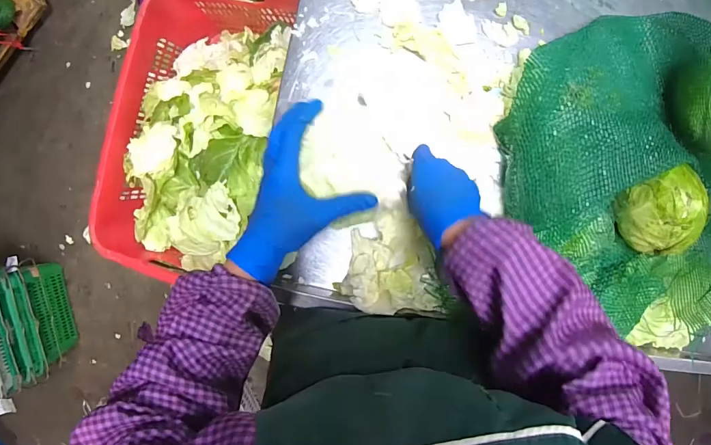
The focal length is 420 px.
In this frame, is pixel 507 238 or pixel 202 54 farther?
pixel 202 54

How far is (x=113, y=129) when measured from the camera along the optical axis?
738mm

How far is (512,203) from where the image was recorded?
477 mm

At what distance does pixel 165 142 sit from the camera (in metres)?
0.767

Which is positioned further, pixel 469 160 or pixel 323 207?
pixel 469 160

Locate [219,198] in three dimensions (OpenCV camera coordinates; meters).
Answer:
(-0.227, -0.042, 0.676)

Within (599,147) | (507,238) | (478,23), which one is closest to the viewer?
(507,238)

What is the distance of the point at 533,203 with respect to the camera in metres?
0.443

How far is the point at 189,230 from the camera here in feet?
2.300

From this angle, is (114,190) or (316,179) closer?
(316,179)

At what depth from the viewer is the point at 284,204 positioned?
0.394 meters

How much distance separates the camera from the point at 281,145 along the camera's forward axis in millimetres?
409

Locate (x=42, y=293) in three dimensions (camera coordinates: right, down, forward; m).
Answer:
(-1.199, 0.250, 1.260)

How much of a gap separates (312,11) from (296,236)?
0.321 meters

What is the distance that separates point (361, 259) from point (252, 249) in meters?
0.172

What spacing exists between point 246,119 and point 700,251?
78.3cm

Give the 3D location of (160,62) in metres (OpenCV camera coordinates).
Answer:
(-0.439, -0.370, 0.829)

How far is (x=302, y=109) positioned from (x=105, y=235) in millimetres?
626

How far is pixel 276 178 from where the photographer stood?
40.4 centimetres

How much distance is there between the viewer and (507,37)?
1.610 ft

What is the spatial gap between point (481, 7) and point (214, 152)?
1.656ft

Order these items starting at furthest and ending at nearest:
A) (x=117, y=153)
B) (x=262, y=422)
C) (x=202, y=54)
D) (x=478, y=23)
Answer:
(x=202, y=54) → (x=117, y=153) → (x=478, y=23) → (x=262, y=422)

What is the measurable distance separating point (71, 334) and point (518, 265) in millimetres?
1787
